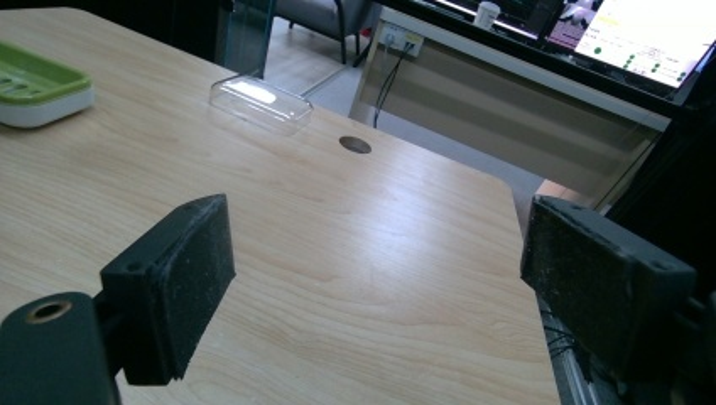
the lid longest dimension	5.2 inches
